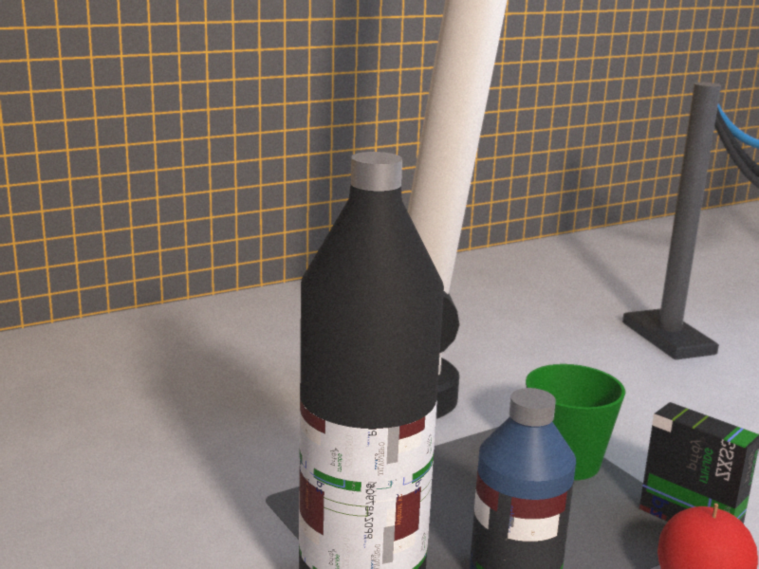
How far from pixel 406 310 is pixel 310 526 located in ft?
0.553

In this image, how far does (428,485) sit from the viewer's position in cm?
64.1

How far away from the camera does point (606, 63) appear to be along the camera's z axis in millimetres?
1402

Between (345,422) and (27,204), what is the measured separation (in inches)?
23.46

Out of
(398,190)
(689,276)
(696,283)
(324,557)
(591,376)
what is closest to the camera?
(398,190)

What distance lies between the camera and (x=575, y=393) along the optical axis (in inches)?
34.52

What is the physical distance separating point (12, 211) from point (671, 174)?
98.9cm

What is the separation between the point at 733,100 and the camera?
1.567 meters

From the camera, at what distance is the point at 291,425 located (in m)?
0.908

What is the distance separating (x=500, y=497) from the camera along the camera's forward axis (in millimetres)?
662

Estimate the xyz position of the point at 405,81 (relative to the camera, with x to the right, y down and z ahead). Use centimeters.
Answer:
(3.3, -25.5, 123.9)

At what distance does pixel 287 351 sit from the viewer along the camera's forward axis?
1056 mm

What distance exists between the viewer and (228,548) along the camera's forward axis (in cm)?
73.3

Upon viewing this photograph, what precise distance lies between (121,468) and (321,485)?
27.8cm

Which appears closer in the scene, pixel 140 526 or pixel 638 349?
pixel 140 526

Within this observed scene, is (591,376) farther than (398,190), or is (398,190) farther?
(591,376)

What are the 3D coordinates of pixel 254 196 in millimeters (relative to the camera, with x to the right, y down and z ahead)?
(-149, -105, 1182)
